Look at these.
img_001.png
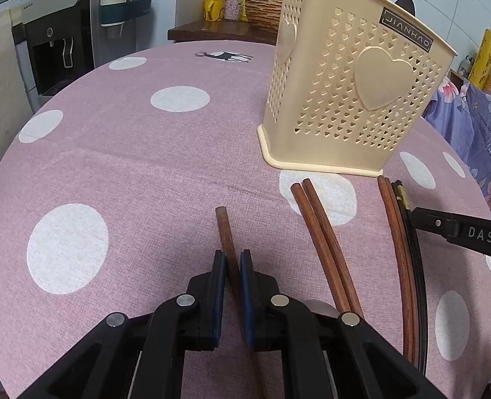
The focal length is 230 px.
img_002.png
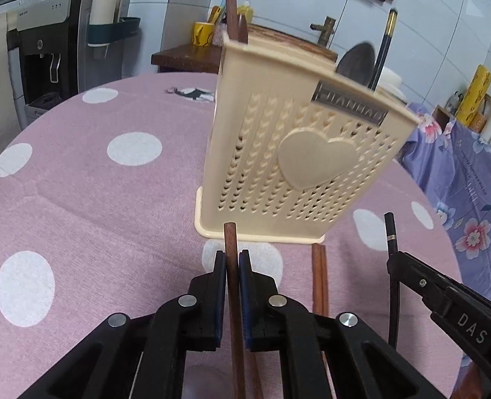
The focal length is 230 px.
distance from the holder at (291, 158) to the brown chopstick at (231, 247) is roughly 6.4 cm
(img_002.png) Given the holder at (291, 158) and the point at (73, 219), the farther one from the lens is the point at (73, 219).
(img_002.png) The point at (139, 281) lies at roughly 15.0 cm from the camera.
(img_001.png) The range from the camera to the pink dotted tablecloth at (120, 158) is 16.7 cm.
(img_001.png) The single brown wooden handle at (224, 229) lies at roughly 14.1 cm from the camera.
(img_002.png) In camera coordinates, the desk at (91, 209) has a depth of 17.5 cm.
